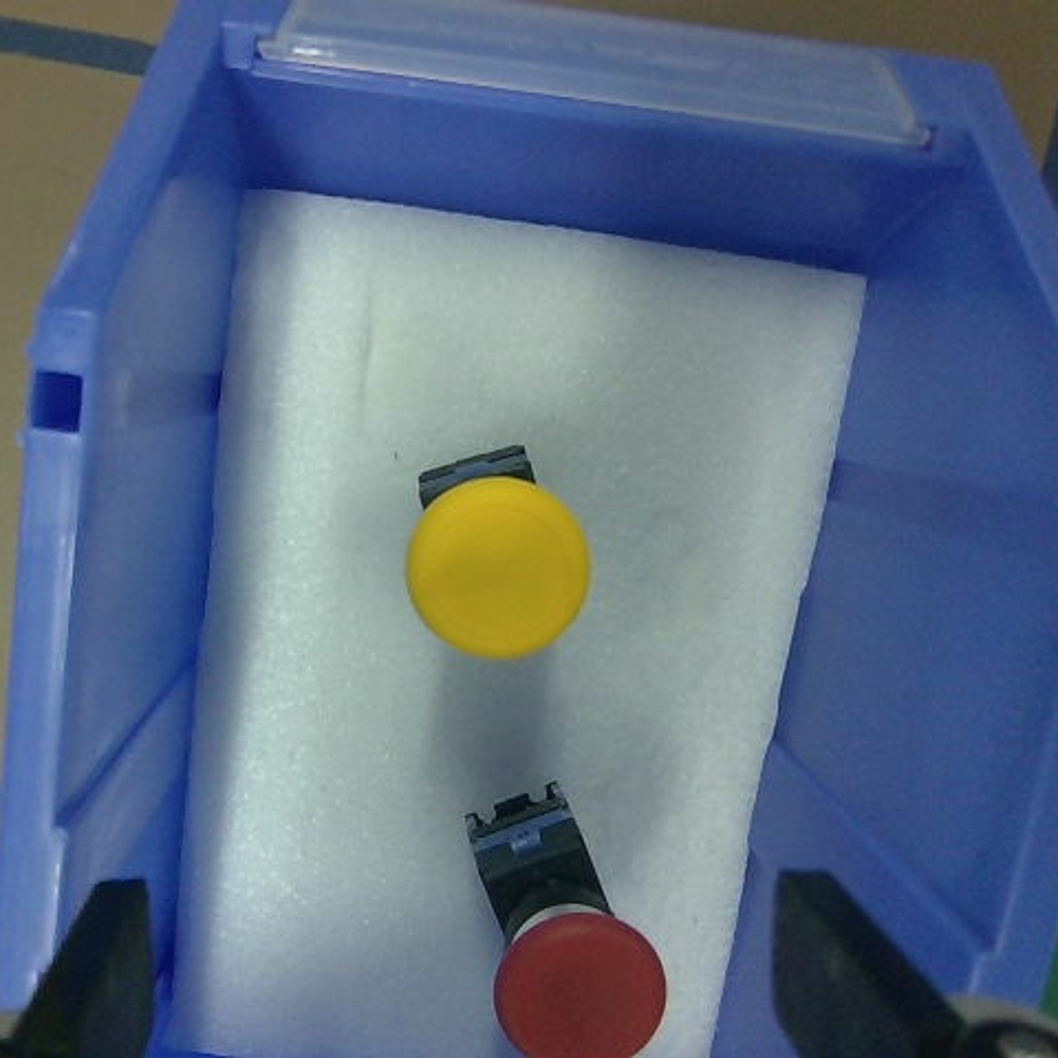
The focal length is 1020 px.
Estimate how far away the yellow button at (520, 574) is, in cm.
21.2
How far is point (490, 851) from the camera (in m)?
0.28
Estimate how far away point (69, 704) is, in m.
0.20
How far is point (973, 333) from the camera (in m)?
0.22
